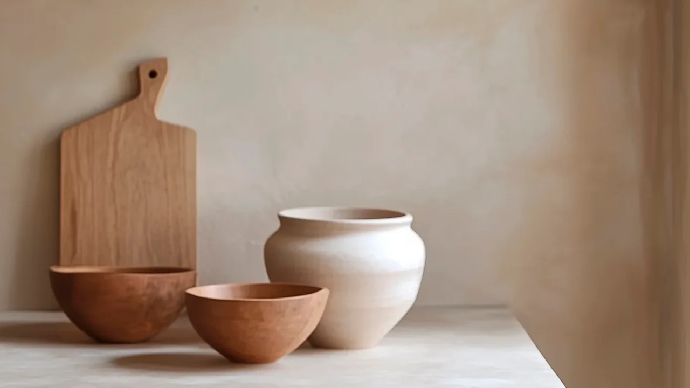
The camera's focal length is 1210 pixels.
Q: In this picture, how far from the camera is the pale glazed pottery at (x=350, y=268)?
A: roughly 1.32 meters
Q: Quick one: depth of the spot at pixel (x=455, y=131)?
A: roughly 1.57 meters
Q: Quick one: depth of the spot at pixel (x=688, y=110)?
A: roughly 1.47 meters
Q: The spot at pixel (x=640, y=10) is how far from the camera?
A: roughly 1.55 meters
